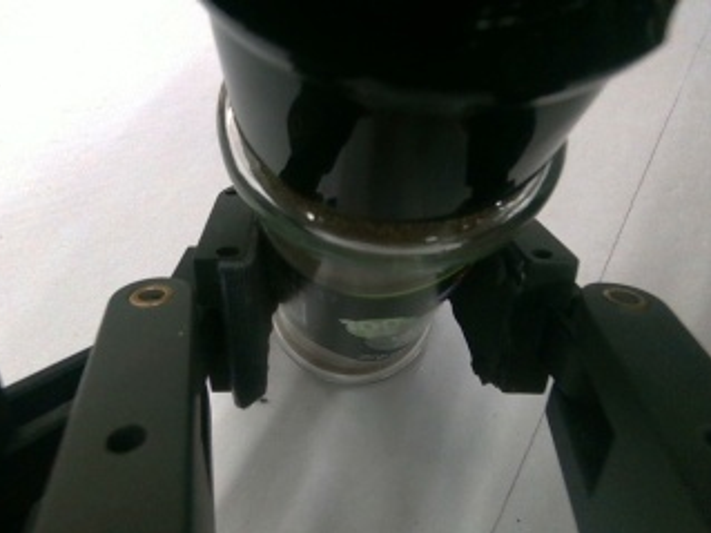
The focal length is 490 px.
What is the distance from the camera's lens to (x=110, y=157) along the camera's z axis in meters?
0.144

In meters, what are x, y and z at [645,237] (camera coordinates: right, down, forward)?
(0.085, -0.008, 0.145)

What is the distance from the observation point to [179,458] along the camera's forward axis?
1.31 inches

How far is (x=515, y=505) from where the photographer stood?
0.113 m

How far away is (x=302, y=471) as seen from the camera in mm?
112

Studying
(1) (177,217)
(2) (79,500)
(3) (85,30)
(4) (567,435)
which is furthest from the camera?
(3) (85,30)

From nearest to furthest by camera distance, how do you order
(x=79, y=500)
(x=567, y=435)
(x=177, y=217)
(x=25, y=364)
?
(x=79, y=500)
(x=567, y=435)
(x=25, y=364)
(x=177, y=217)

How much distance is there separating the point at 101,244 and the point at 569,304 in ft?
0.398

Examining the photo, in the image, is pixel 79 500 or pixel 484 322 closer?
pixel 79 500

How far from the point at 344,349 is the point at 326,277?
32 mm

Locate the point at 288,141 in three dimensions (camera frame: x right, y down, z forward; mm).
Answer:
(-5, -10, 39)

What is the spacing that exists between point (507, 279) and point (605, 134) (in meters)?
0.120

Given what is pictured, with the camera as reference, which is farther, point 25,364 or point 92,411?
point 25,364

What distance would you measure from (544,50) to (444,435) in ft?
0.341

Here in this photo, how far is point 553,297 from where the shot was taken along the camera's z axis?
63mm

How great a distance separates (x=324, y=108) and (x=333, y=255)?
20 mm

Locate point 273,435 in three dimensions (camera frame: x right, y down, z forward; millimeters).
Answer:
(-20, 41, 115)

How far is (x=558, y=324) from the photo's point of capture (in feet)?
0.199

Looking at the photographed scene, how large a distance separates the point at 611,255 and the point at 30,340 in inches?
6.32

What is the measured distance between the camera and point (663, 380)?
41mm

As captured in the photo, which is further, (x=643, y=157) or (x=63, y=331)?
(x=643, y=157)

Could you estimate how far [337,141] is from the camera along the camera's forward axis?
3.6 centimetres

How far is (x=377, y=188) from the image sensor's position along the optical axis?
4.0cm
